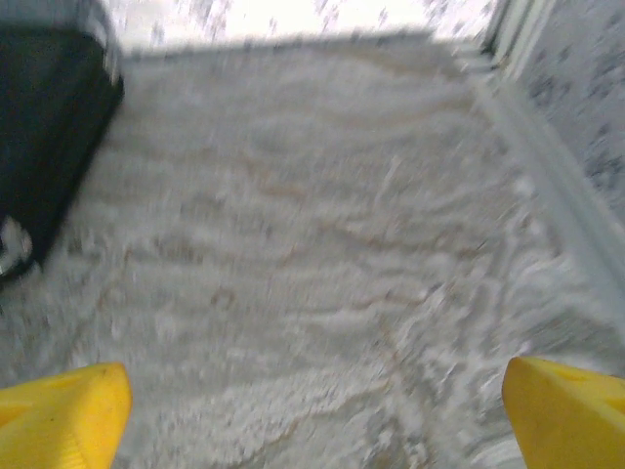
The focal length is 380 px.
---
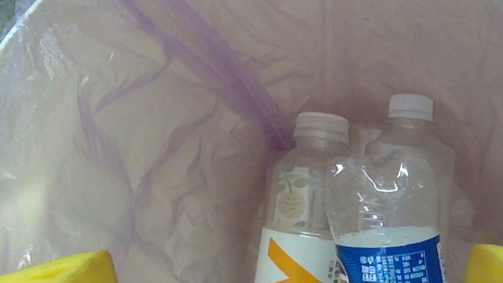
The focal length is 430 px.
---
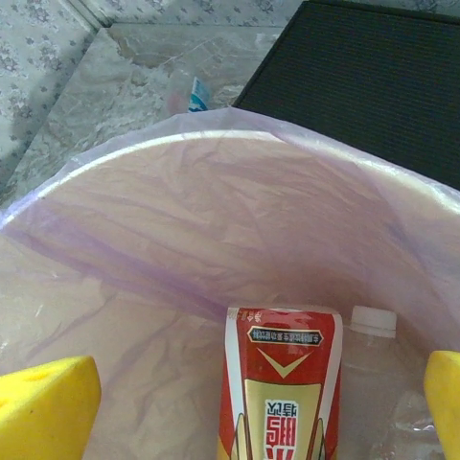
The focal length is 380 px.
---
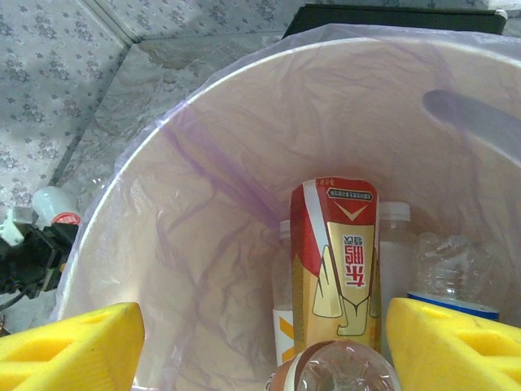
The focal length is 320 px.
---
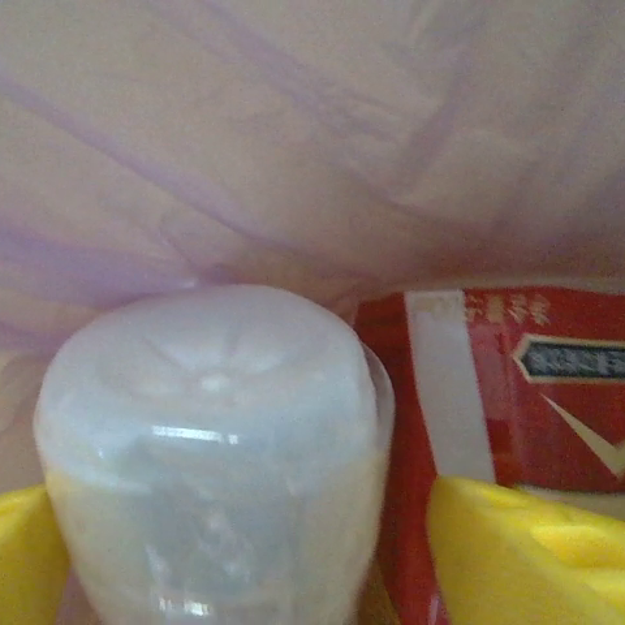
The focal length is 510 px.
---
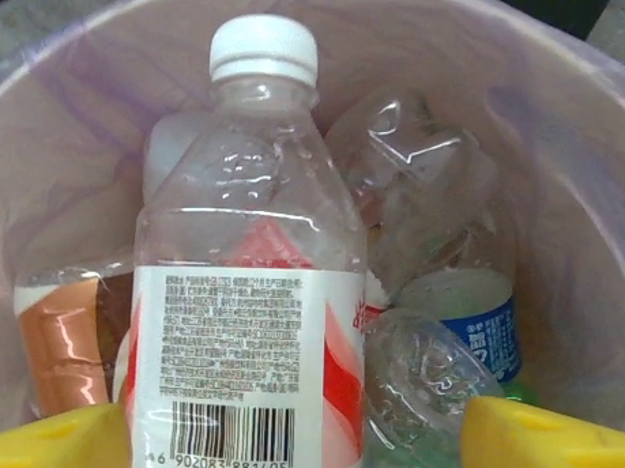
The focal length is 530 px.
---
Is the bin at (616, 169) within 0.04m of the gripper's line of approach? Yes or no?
No.

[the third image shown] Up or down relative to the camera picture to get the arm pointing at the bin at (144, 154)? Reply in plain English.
Up, toward the bin at (144, 154).

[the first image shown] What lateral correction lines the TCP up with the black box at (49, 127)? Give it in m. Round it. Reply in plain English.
About 0.17m left, I think.

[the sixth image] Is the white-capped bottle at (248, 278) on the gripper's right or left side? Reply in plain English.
Left, I think.

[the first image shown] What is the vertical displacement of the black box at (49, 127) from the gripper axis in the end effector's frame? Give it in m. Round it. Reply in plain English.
Jog 0.03m up.

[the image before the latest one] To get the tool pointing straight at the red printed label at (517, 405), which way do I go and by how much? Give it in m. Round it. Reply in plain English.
Shift it 0.05m right and 0.02m up.

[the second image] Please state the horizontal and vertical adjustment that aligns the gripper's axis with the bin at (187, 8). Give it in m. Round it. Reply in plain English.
0.05m left and 0.02m up should do it.

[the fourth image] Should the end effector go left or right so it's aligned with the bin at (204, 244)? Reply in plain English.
Going by the photo, left.

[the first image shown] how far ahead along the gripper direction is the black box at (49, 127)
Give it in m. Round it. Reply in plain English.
Close to 0.18m.

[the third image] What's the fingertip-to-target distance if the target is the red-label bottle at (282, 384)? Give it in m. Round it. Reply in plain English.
About 0.11m from the red-label bottle at (282, 384).

